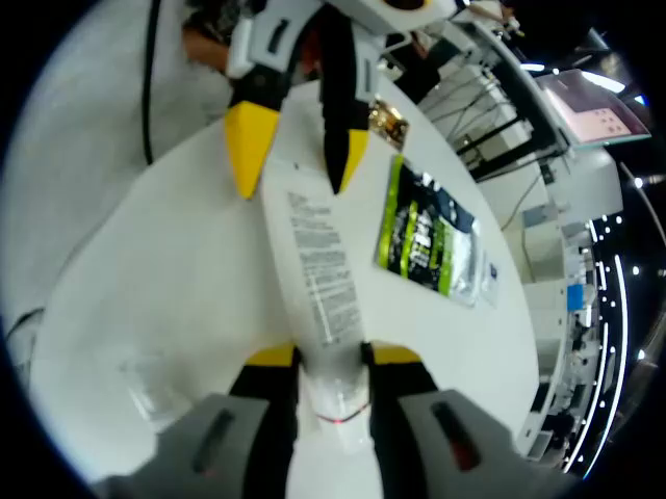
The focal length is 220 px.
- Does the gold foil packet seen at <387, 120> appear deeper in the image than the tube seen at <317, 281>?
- yes
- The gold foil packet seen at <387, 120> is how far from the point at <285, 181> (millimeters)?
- Best guess: 163 mm.
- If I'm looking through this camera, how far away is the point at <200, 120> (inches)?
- Close to 4.7 in.
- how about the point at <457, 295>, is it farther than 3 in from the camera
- yes
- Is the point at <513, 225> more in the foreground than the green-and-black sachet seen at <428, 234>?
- no
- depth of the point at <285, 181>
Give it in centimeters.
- 11.9 cm, roughly.
